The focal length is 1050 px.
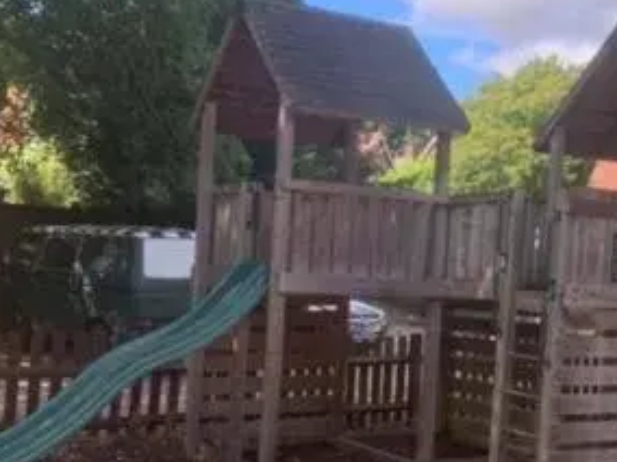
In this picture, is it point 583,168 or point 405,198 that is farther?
point 583,168

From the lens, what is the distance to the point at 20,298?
690 inches

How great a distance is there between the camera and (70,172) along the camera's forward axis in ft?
64.6

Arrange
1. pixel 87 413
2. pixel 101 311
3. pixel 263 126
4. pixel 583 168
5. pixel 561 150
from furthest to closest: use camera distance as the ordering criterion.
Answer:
pixel 583 168 > pixel 101 311 > pixel 263 126 > pixel 561 150 > pixel 87 413

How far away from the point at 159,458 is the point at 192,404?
0.69 metres

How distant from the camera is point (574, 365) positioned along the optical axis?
8712 mm

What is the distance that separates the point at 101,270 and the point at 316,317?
231 inches

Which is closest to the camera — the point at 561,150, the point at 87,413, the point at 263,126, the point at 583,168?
the point at 87,413

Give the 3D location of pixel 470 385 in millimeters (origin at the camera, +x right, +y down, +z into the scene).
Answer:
(1807, 1722, 11532)

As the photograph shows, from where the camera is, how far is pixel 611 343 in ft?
28.7

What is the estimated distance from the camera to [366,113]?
9.65 m

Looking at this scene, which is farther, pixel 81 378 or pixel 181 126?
pixel 181 126

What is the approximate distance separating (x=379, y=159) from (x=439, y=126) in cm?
2589

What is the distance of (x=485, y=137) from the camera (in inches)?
2071

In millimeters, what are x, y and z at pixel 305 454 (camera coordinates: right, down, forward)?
(-30, 2309, 10738)

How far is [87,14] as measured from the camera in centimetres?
1510

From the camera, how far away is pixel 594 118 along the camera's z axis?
10355mm

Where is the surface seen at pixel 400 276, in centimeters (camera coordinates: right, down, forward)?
(88, 43, 984)

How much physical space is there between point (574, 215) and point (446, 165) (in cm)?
226

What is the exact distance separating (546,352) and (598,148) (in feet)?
9.65

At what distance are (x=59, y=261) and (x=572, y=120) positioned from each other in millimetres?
9428

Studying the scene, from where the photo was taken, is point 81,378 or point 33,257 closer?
point 81,378

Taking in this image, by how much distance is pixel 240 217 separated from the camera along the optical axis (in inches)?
399
